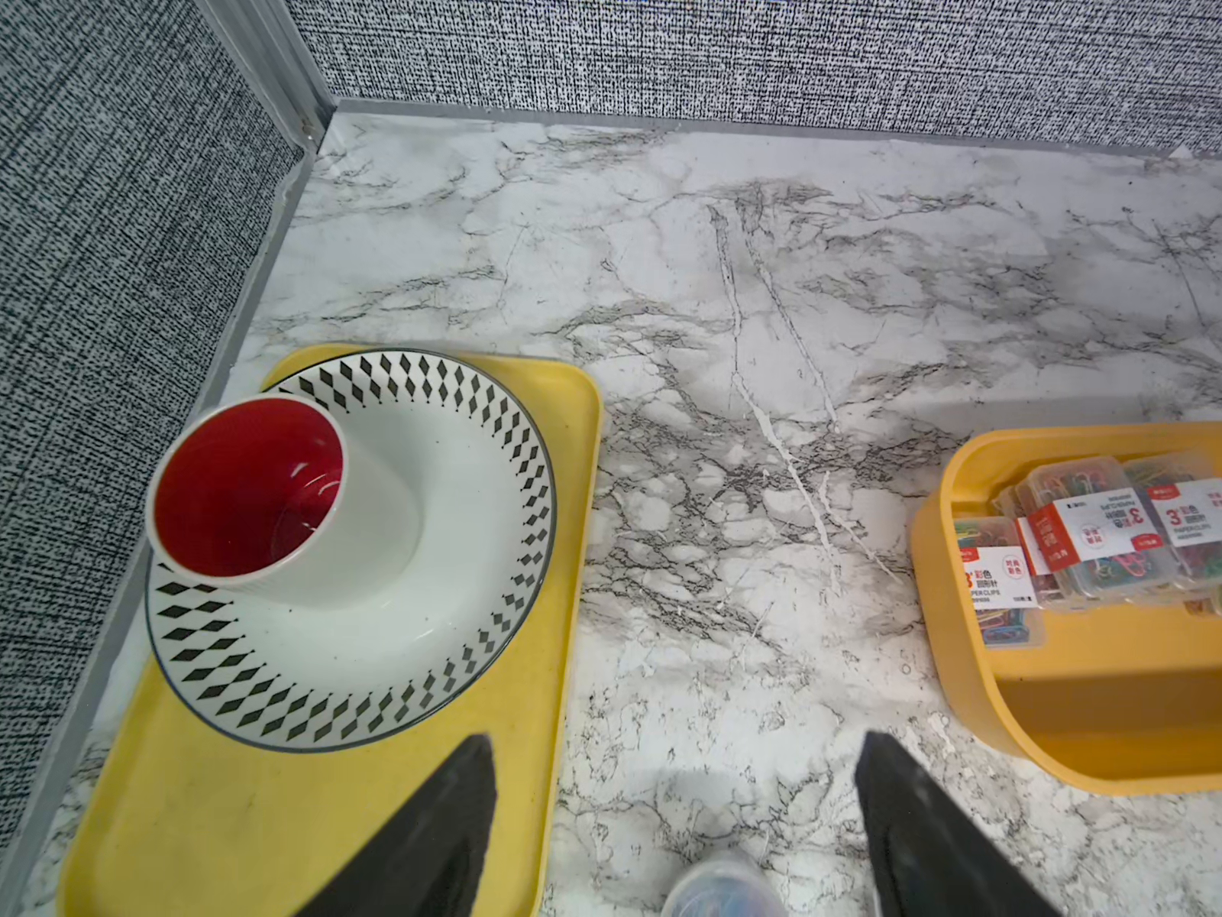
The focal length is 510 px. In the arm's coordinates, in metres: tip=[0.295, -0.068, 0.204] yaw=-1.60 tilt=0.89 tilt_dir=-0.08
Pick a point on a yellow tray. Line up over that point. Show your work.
Yellow tray: pixel (223, 826)
Going straight down, the gripper lands at: (647, 728)
Offset right in the picture ≈ -0.205 m
Offset up in the picture ≈ -0.040 m
Picture right, in the arm's axes = (cos(yaw), sin(yaw)) = (cos(-1.60), sin(-1.60)) = (-0.029, -1.000)
Picture up, in the arm's axes = (-sin(yaw), cos(yaw)) = (1.000, -0.029)
Move = offset right × picture right + offset up × picture up = -0.205 × (-0.029, -1.000) + (-0.040) × (1.000, -0.029) = (-0.034, 0.206) m
New position = tip + move = (0.295, -0.068) + (-0.034, 0.206) = (0.261, 0.138) m
Distance to move = √((-0.034)² + 0.206²) = 0.209 m
Lined up before the move (within 0.02 m)? 0.209 ≥ 0.02, so no
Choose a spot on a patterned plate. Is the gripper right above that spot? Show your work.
Patterned plate: pixel (299, 679)
Going straight down, the gripper lands at: (647, 728)
Offset right in the picture ≈ -0.176 m
Offset up in the picture ≈ 0.021 m
Picture right, in the arm's axes = (cos(yaw), sin(yaw)) = (cos(-1.60), sin(-1.60)) = (-0.029, -1.000)
Picture up, in the arm's axes = (-sin(yaw), cos(yaw)) = (1.000, -0.029)
Move = offset right × picture right + offset up × picture up = -0.176 × (-0.029, -1.000) + 0.021 × (1.000, -0.029) = (0.026, 0.175) m
New position = tip + move = (0.295, -0.068) + (0.026, 0.175) = (0.321, 0.107) m
Distance to move = √(0.026² + 0.175²) = 0.177 m
Lined up (within 0.02 m)? 0.177 ≥ 0.02, so no
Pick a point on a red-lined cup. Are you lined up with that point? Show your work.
Red-lined cup: pixel (279, 513)
Going straight down, the gripper lands at: (647, 728)
Offset right in the picture ≈ -0.196 m
Offset up in the picture ≈ 0.096 m
Picture right, in the arm's axes = (cos(yaw), sin(yaw)) = (cos(-1.60), sin(-1.60)) = (-0.029, -1.000)
Picture up, in the arm's axes = (-sin(yaw), cos(yaw)) = (1.000, -0.029)
Move = offset right × picture right + offset up × picture up = -0.196 × (-0.029, -1.000) + 0.096 × (1.000, -0.029) = (0.102, 0.193) m
New position = tip + move = (0.295, -0.068) + (0.102, 0.193) = (0.397, 0.125) m
Distance to move = √(0.102² + 0.193²) = 0.218 m
Lined up (within 0.02 m)? 0.218 ≥ 0.02, so no
